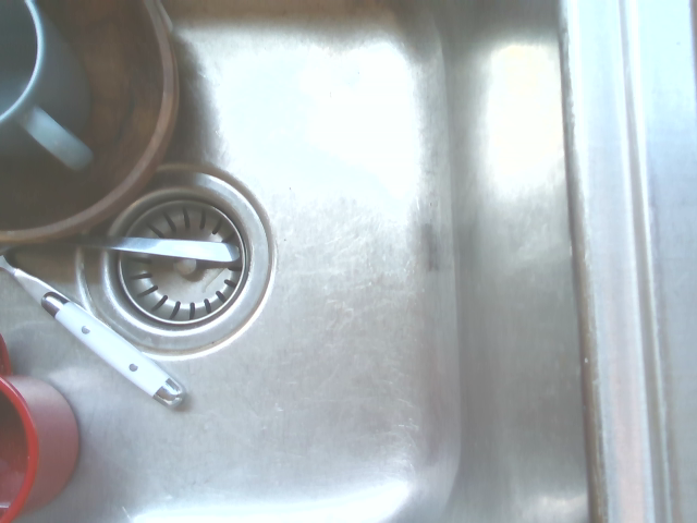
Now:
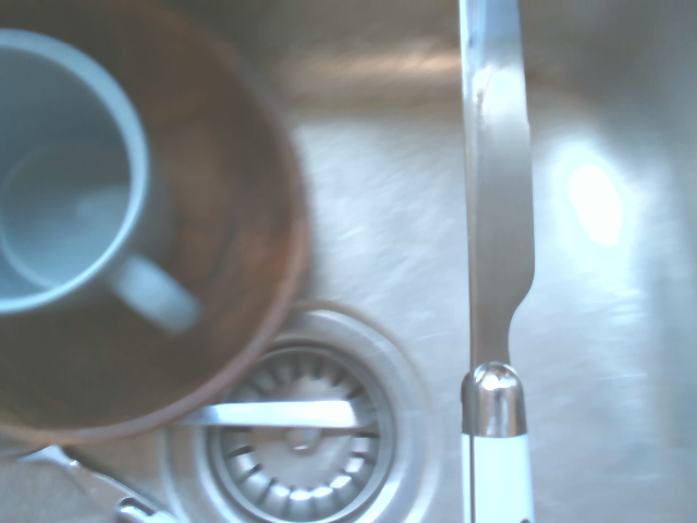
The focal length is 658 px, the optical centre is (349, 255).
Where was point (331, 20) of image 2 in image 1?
out of view
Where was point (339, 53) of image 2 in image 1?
out of view
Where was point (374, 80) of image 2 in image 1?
out of view
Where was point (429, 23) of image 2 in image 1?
out of view
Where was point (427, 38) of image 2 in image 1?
out of view
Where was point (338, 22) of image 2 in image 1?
out of view
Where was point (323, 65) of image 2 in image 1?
out of view
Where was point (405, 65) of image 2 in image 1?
out of view
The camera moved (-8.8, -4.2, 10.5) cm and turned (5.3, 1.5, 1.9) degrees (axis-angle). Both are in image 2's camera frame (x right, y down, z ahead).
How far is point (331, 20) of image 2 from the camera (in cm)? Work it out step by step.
Same point in image 1: out of view, so can't triangulate
Depth by eye ≈ 22.8 cm
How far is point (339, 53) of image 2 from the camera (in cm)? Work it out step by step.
Same point in image 1: out of view, so can't triangulate
Depth by eye ≈ 23.4 cm
